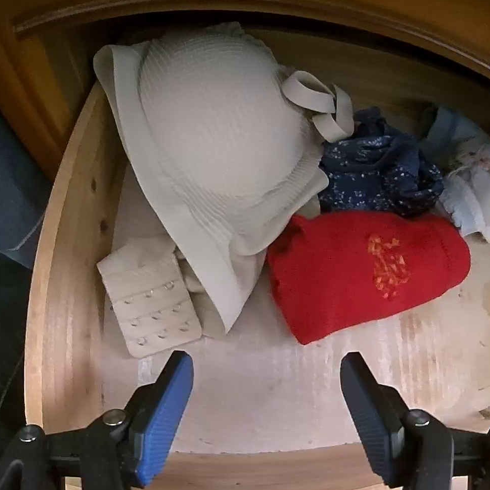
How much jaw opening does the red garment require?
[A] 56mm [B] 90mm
A
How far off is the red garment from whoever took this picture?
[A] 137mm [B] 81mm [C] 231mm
A
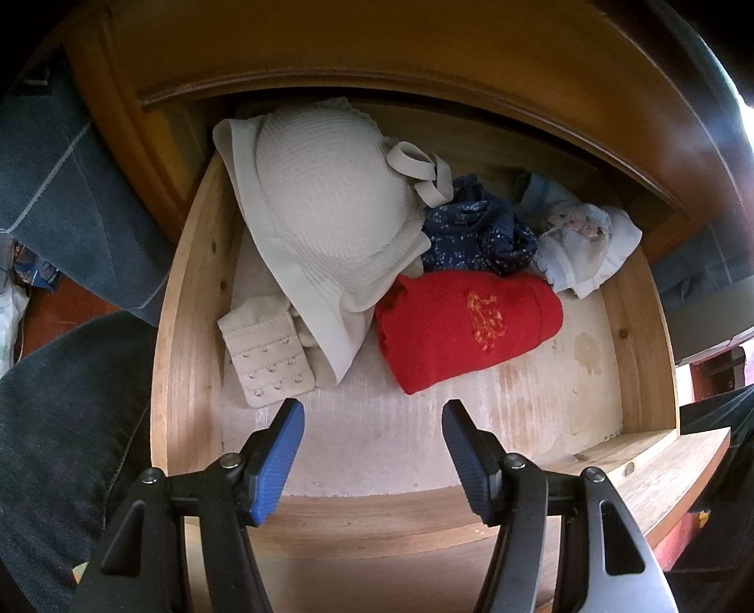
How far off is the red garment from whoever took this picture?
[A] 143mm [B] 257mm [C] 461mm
A
